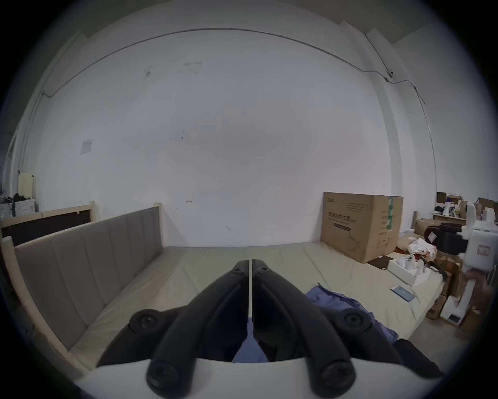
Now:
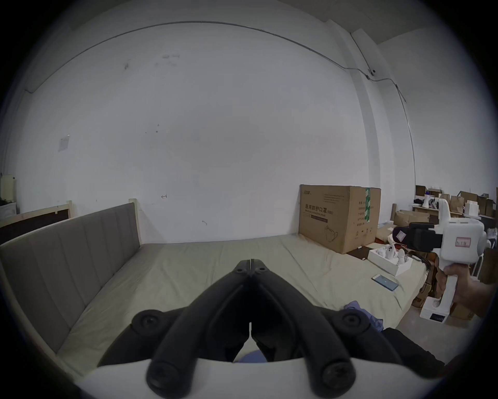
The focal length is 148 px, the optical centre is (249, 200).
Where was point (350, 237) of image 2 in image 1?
[371, 246]
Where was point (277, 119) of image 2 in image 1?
[300, 126]
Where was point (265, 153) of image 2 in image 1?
[289, 160]
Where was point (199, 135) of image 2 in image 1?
[224, 142]
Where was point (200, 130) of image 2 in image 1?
[225, 137]
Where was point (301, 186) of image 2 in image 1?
[325, 194]
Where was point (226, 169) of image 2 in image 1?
[250, 176]
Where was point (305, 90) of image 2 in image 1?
[327, 95]
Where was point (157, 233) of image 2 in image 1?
[181, 236]
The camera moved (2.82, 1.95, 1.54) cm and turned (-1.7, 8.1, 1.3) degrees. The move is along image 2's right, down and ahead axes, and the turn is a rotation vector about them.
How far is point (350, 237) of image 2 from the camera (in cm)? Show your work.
Match in image 1: (371, 246)
Lens distortion: too large to triangulate
Depth ≈ 89.5 cm
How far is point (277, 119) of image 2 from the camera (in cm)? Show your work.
Match in image 1: (300, 126)
Lens distortion: too large to triangulate
Depth ≈ 128.3 cm
